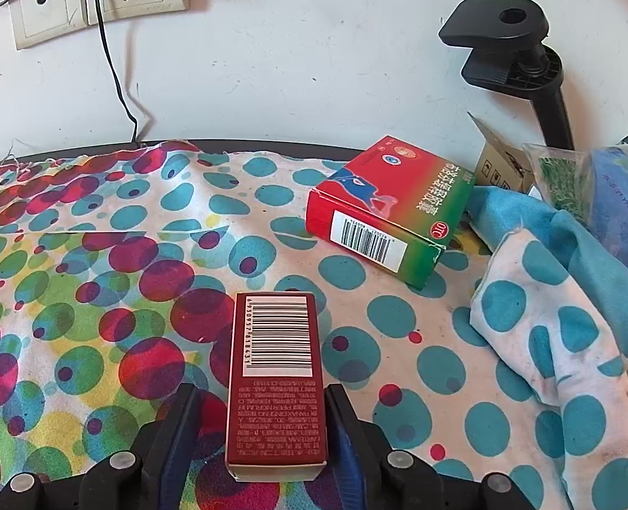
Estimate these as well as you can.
1. What depth does the camera see the spot at pixel (451, 302) at?
(A) 6.0 inches (B) 13.2 inches
A
2. what is distance of the spot at pixel (147, 372) to the camera
(A) 4.3 inches (B) 3.1 inches
A
3. Distance, the spot at pixel (532, 474) to the spot at pixel (265, 355)?
(A) 7.3 inches (B) 4.5 inches
B
4. Measure how far the spot at pixel (40, 195) and the spot at pixel (451, 302) are from each other.
(A) 10.5 inches (B) 19.2 inches
A
